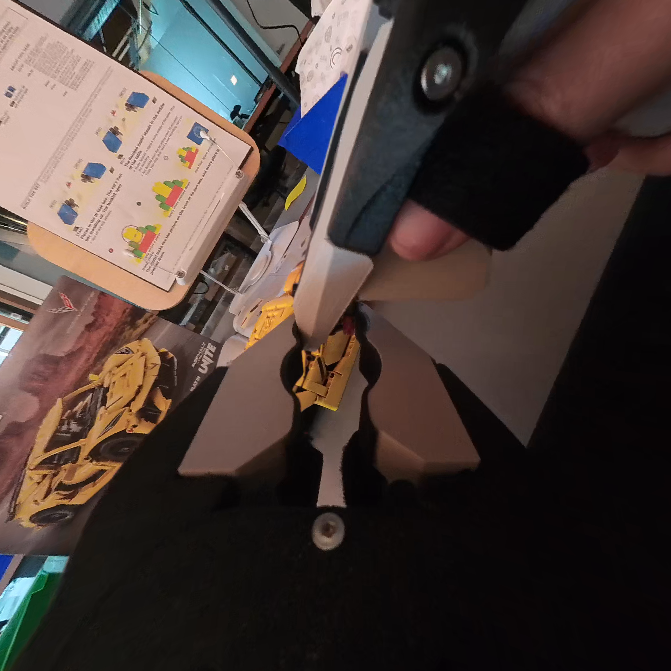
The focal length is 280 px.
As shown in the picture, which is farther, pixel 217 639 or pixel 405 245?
pixel 405 245

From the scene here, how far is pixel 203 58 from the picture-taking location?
3.484 meters

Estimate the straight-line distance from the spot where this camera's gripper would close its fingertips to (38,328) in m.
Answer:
0.499

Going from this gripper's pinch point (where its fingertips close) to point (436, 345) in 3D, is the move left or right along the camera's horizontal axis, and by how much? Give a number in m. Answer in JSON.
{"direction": "right", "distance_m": 0.073}

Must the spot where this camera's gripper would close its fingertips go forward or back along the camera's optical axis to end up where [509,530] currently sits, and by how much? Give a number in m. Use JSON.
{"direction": "back", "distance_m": 0.099}

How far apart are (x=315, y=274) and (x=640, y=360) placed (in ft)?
0.428

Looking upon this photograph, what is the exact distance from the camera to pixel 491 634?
1.54 inches

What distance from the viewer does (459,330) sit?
0.196 meters

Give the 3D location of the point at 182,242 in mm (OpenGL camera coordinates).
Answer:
(-250, 152, -460)

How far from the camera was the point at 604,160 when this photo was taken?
8.4 cm

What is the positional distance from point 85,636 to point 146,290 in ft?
1.672

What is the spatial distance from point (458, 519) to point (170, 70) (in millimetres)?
5254

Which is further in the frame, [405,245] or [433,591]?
[405,245]

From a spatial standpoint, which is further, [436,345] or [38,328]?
[38,328]

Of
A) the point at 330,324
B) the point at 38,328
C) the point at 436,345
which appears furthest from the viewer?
the point at 38,328

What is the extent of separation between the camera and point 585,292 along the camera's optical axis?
0.150 meters

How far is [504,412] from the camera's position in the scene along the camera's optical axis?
153 mm

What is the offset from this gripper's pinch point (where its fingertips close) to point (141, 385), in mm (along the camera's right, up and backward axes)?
(-327, -100, -322)

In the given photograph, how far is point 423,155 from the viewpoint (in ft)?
0.191

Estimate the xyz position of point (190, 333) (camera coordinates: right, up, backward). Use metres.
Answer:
(-0.266, 0.003, -0.516)

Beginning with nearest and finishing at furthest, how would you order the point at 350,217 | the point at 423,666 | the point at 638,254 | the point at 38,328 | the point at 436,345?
the point at 423,666 → the point at 350,217 → the point at 638,254 → the point at 436,345 → the point at 38,328

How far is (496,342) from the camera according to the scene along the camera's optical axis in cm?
17.3

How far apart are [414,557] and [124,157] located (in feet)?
2.014

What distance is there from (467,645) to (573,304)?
169mm

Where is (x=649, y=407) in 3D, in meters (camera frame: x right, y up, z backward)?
(0.114, -0.026, -0.102)

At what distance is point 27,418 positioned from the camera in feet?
1.313

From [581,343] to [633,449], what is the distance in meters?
0.049
